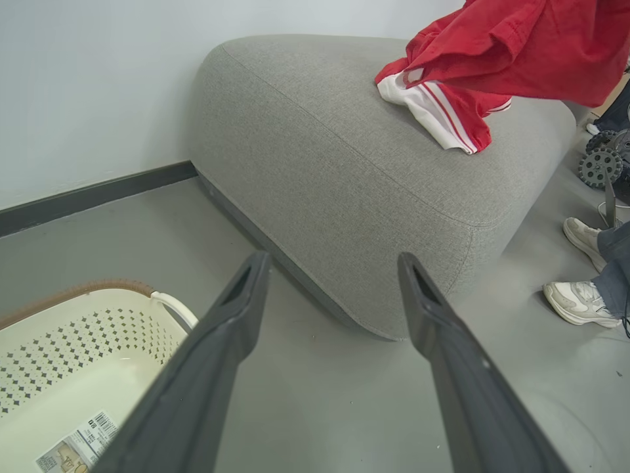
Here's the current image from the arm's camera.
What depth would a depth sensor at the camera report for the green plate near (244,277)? I can't find the green plate in this picture.
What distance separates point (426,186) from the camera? About 38.6 cm
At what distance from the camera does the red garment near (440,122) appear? About 43.7 cm
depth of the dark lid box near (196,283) I don't see a dark lid box.
